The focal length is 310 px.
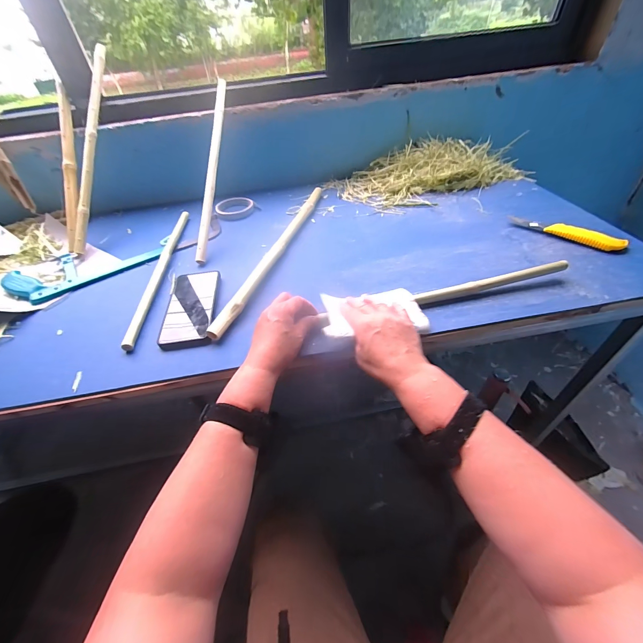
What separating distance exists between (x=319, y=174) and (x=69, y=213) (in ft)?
1.924

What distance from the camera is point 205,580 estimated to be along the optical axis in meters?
0.270

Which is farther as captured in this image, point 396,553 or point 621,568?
point 396,553

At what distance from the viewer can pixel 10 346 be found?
474 millimetres

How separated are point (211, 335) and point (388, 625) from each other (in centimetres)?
101.4

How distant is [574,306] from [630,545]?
33.2cm

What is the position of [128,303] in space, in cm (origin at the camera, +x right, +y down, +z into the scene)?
(-34.3, -3.3, 53.6)

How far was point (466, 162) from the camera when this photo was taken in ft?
2.447

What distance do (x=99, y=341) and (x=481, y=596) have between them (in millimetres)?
712

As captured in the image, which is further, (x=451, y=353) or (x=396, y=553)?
(x=451, y=353)

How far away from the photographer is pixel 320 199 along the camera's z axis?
0.755 metres

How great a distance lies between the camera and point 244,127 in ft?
2.346

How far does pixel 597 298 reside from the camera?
1.548ft

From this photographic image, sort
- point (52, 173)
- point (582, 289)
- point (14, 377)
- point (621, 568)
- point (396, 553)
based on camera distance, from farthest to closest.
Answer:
point (396, 553) → point (52, 173) → point (582, 289) → point (14, 377) → point (621, 568)

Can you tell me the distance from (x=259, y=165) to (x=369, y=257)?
0.421 metres

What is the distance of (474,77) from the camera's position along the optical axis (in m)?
0.752

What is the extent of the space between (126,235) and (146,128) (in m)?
0.261

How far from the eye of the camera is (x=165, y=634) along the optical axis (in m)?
0.219

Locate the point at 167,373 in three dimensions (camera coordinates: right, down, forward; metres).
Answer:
(-0.214, 0.071, 0.424)

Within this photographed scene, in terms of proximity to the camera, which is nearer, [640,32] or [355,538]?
[640,32]

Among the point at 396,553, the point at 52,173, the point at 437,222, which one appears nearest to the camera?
the point at 437,222

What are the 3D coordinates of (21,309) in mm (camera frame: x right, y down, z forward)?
(-524, -22, 524)

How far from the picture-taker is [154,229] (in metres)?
0.744
